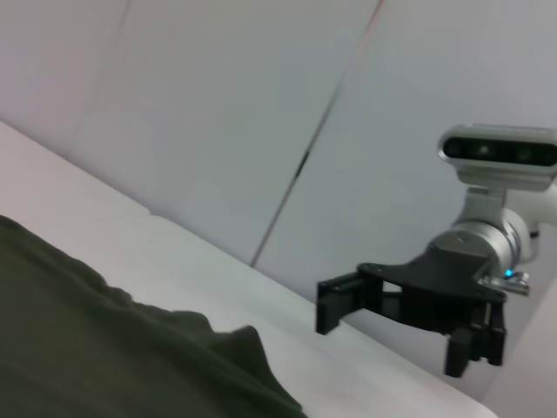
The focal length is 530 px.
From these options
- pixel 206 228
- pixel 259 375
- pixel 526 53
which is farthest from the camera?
pixel 206 228

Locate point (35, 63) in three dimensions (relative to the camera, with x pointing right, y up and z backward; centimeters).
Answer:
(-41.5, 26.2, -93.7)

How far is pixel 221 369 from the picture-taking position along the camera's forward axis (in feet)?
1.508

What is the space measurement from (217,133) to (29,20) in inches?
15.85

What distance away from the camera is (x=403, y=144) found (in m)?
0.776

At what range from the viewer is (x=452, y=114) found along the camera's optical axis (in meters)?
0.756

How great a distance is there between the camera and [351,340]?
743 mm

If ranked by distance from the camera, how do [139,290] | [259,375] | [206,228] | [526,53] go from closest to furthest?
[259,375] < [139,290] < [526,53] < [206,228]

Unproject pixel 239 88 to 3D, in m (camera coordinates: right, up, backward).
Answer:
(-0.052, 0.197, -0.841)

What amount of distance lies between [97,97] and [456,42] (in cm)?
58.1

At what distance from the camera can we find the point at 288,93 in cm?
82.0

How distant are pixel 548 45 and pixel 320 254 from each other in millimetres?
427

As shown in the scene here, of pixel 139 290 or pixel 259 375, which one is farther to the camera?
pixel 139 290

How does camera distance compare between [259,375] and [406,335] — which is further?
[406,335]

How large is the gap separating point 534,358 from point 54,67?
2.948 feet

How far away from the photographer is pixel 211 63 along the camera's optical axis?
85.3 cm

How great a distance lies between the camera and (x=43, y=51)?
3.058 feet

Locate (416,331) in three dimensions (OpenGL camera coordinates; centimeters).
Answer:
(21.3, -17.6, -79.1)

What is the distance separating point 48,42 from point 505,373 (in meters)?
0.911

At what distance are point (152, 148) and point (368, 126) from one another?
35.8 cm

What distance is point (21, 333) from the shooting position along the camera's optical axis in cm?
38.8

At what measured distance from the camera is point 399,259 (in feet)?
2.578

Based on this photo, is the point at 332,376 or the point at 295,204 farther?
the point at 295,204
